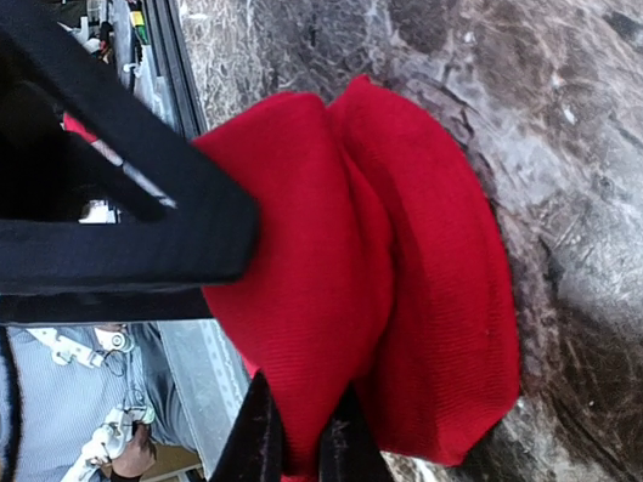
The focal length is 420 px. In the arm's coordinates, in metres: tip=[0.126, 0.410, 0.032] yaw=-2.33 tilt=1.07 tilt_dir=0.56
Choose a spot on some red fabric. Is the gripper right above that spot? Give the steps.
Red fabric: at (376, 284)
Spot straight below the gripper: (393, 352)
Error right in the image ≈ 0.006 m, after correcting for the viewing angle (in raw pixels, the point is left of the landing spot)
Error up in the image ≈ 0.024 m
Image right, in the arm's axes = (cos(yaw), sin(yaw)) = (cos(-2.33), sin(-2.33)) = (-0.688, -0.725)
Image up, in the arm's axes = (-sin(yaw), cos(yaw)) = (0.725, -0.688)
Move = error right · image right + error up · image up = 0.006 · (-0.688, -0.725) + 0.024 · (0.725, -0.688) = (0.013, -0.021) m
New position = tip + move = (0.126, 0.410) + (0.013, -0.021) = (0.139, 0.389) m
Length of the move = √(0.013² + (-0.021)²) = 0.025 m
Lined up (within 0.02 m)? 0.025 ≥ 0.02, so no
